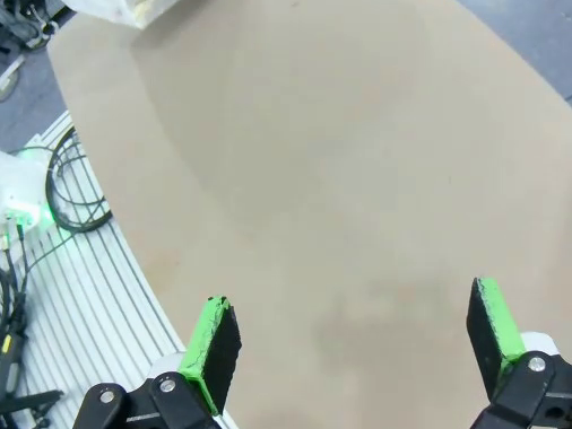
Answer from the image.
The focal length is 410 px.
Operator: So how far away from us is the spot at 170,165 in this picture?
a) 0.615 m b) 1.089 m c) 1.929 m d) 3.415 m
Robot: a
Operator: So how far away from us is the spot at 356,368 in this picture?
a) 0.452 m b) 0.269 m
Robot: a
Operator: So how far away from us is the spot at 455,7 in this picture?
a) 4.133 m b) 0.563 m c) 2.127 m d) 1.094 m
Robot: b
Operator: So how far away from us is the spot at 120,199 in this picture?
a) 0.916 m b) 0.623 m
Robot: b
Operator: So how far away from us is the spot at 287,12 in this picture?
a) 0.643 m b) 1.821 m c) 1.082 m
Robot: a
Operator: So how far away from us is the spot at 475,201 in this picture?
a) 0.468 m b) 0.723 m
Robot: a
